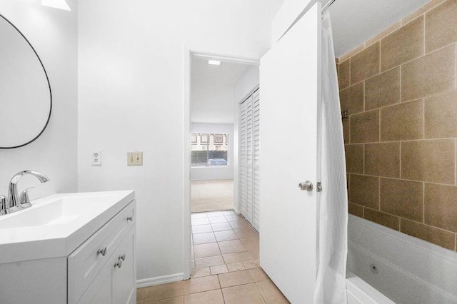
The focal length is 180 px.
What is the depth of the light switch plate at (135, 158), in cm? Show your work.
Edges: (126, 158), (142, 158)
True size ≈ 13.5 cm
Apparent size = 142 - 126 = 16 px
Distance from the camera = focal length · true size / apparent size = 180 · 13.5 / 16 = 151.9 cm
